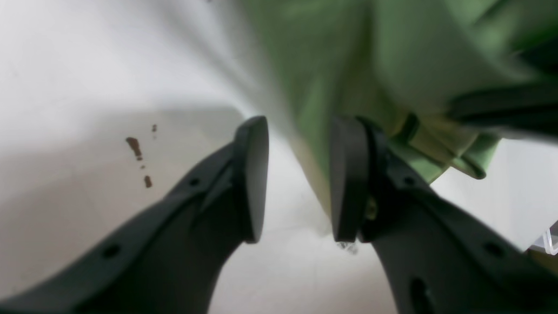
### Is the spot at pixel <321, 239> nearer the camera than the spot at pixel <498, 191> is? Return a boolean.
true

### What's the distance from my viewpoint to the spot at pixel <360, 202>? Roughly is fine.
0.08 meters

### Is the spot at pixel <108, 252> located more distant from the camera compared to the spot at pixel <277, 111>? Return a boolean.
false

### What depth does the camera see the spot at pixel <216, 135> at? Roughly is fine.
0.16 meters

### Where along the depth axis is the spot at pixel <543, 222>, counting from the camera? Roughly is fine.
0.24 meters

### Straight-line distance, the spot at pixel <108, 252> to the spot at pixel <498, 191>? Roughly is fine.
0.26 meters

